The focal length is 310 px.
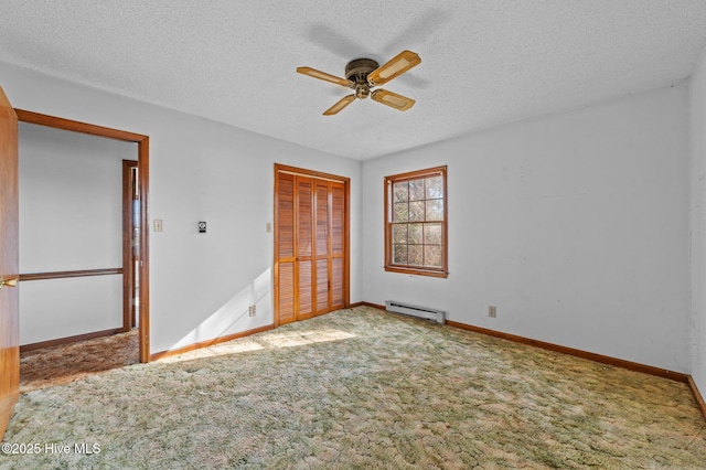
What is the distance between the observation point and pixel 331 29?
1917 millimetres

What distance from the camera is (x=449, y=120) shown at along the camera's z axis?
3443 millimetres

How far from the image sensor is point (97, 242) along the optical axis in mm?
3770

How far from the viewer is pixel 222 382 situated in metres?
2.54

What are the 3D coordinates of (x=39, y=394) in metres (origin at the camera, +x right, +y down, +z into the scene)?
(-2.37, 1.20, 2.33)

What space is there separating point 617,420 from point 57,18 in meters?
4.27

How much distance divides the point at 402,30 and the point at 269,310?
333cm

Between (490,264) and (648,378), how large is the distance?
64.8 inches

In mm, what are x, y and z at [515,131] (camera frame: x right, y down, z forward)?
(1851, -1174, 3506)

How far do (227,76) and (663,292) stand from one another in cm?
408

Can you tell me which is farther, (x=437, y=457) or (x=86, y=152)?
(x=86, y=152)

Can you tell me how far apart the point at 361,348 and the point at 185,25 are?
10.1 ft

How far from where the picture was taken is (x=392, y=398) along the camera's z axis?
227cm

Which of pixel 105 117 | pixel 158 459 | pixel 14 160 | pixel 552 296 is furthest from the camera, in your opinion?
pixel 552 296

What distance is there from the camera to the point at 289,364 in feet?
9.45

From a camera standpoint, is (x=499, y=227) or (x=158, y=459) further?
(x=499, y=227)

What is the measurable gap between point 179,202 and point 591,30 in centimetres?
364

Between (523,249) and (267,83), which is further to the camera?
(523,249)

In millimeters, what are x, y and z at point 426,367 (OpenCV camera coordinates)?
(668, 1211, 2807)

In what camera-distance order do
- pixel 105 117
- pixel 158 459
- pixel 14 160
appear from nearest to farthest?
pixel 158 459 → pixel 14 160 → pixel 105 117

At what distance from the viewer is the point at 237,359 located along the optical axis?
3.02 metres

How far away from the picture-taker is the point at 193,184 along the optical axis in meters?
3.28

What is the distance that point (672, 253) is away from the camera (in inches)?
103
